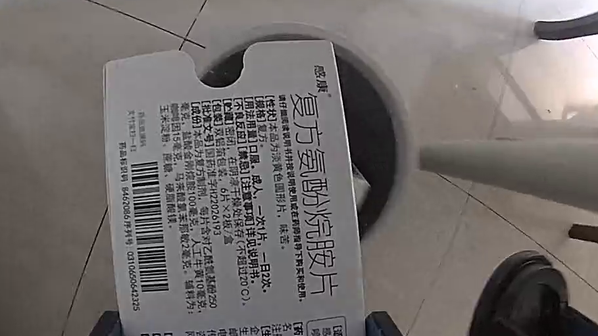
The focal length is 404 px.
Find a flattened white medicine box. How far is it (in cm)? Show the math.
Location: (234, 262)
Endpoints: (116, 290), (362, 264)
Apparent size = √((362 - 116)² + (290 - 264)²) = 247 px
Actual size ≈ 7.5 cm
Depth = focal length × actual size / apparent size = 404 × 7.5 / 247 = 12.3 cm
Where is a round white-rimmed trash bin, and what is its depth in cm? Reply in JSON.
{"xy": [395, 105], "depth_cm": 35.8}
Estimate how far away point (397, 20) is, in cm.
62.6
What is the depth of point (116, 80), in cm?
12.1
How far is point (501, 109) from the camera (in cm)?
68.6
